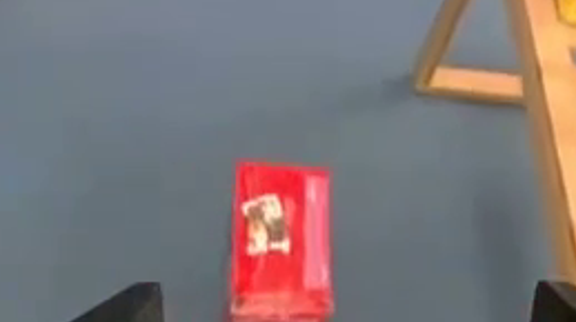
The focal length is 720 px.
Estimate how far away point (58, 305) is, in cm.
40.0
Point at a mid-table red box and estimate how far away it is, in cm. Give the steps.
Position in the image: (274, 274)
Endpoints: (230, 274), (330, 281)
Size in the image = sqrt((330 - 230)**2 + (281 - 274)**2) = 100 px
Physical size ~ 4.1 cm
Distance = focal length * physical size / size in the image = 720 * 4.1 / 100 = 29.5 cm
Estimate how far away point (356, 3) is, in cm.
55.5
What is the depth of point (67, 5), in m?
0.509
